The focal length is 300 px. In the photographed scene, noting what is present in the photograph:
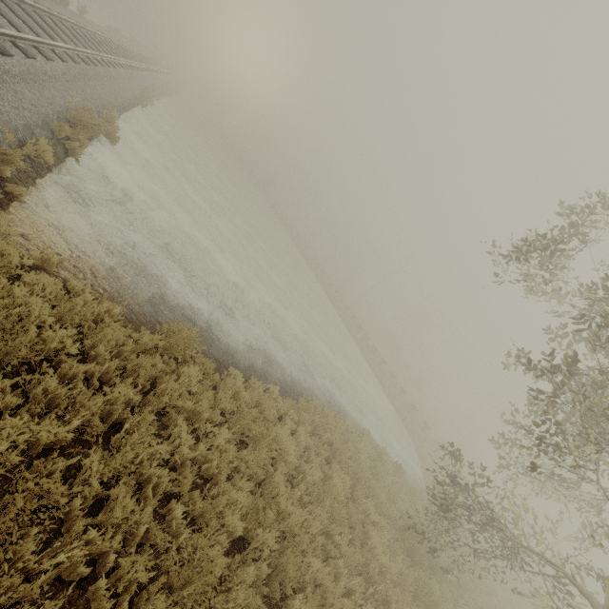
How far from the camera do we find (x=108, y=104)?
12.9 m

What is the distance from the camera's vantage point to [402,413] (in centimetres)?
2631

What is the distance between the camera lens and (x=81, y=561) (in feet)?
9.55

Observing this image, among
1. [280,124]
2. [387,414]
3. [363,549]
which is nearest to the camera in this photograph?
[363,549]

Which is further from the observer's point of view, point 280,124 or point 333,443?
point 280,124

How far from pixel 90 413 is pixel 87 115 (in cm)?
1013

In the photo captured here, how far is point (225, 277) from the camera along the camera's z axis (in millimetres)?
12953

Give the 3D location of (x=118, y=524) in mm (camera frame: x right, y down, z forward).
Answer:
(-2129, 2521, 3484)

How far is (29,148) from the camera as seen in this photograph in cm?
620

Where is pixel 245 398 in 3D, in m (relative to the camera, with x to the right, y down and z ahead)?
(-1.39, 2.22, 7.21)

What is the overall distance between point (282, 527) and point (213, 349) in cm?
433

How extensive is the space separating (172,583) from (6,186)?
22.5ft

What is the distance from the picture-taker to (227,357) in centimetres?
842

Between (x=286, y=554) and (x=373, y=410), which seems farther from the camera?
(x=373, y=410)

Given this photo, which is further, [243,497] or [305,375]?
[305,375]

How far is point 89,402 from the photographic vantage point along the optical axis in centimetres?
394

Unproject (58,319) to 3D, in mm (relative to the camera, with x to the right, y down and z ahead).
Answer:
(-3742, 224, 4633)

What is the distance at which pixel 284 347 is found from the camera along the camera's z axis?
13.1 meters

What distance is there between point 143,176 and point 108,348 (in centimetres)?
1109

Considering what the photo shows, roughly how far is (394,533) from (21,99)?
49.2 feet

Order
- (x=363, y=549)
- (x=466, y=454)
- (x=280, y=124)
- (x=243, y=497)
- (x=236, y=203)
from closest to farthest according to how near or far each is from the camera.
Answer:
(x=243, y=497) < (x=363, y=549) < (x=236, y=203) < (x=466, y=454) < (x=280, y=124)
